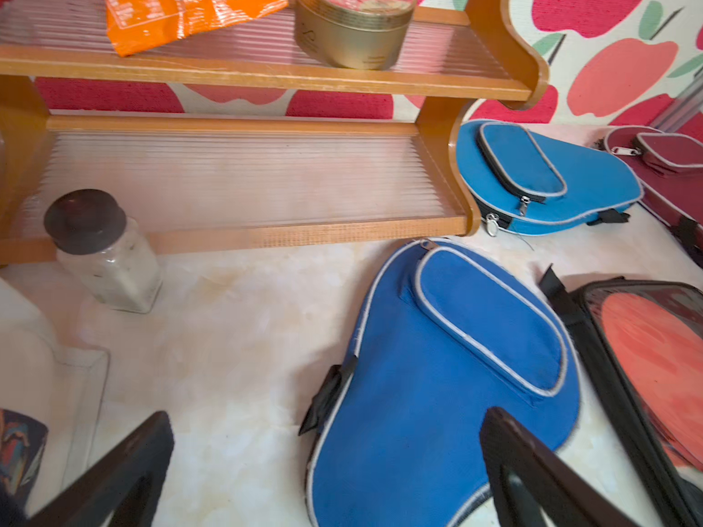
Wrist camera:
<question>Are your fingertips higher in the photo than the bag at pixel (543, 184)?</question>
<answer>No.</answer>
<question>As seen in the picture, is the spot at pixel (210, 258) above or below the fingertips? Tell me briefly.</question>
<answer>The spot at pixel (210, 258) appears above the fingertips in the picture.</answer>
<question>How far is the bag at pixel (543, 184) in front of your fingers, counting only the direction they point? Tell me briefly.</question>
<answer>31.4 cm or so.</answer>
